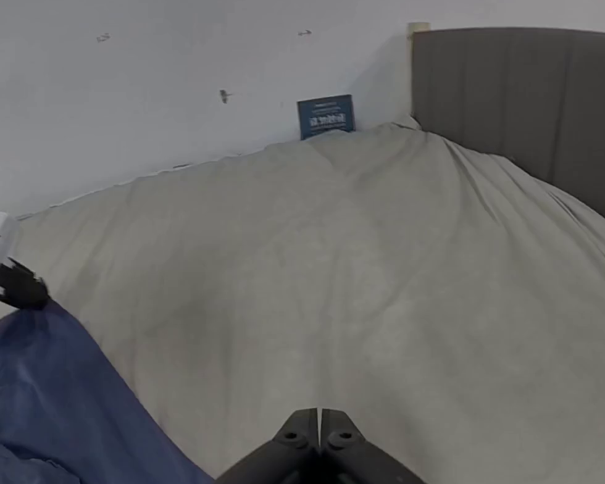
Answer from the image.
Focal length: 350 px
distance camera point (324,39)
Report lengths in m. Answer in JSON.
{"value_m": 0.953}

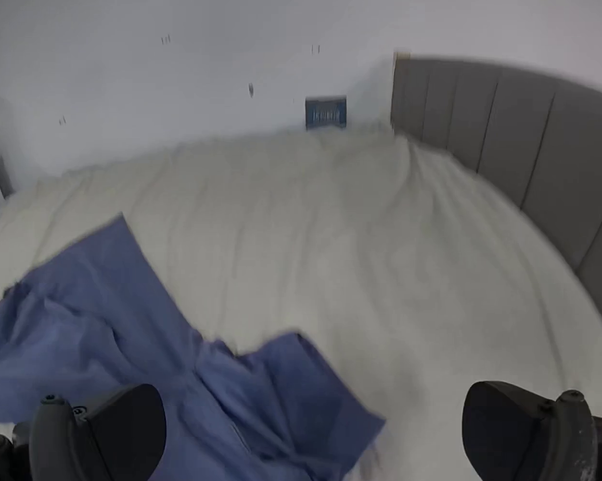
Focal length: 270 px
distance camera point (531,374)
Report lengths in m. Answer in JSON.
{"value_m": 0.216}

